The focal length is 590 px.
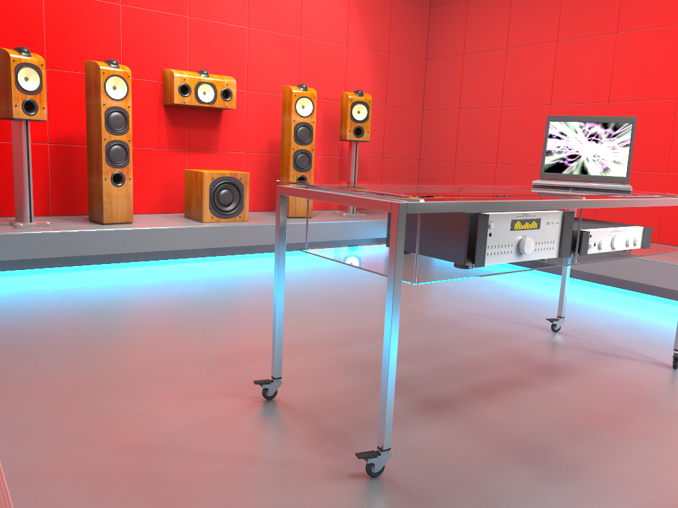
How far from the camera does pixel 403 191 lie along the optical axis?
4.90 feet

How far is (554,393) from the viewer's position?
202cm

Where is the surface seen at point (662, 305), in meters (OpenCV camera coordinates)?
(1.86, 0.30, 3.38)

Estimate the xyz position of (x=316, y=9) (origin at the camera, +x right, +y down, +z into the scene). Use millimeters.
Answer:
(-192, -2122, 5092)

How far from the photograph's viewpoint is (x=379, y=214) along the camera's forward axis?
5.32 m

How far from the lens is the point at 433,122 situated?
589cm

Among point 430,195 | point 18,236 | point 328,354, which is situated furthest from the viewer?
point 18,236

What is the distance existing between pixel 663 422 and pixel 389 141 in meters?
4.34

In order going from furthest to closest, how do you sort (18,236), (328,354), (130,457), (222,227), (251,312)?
(222,227) → (18,236) → (251,312) → (328,354) → (130,457)

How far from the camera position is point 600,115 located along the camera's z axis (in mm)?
4476

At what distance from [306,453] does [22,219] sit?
2858mm

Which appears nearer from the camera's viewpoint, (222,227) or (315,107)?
(222,227)

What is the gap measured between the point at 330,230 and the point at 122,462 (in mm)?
3247

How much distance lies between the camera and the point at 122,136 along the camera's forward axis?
3797mm

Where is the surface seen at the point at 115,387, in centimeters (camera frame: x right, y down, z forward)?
(-72, 43, 190)

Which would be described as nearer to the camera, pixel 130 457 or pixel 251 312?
pixel 130 457

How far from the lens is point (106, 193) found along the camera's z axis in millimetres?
3777

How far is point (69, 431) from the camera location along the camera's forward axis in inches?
62.7

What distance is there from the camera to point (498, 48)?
5.20m

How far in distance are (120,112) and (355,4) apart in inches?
102

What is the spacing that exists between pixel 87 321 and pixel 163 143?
88.8 inches

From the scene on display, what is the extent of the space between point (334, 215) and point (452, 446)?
359cm

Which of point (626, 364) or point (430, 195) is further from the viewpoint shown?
point (626, 364)
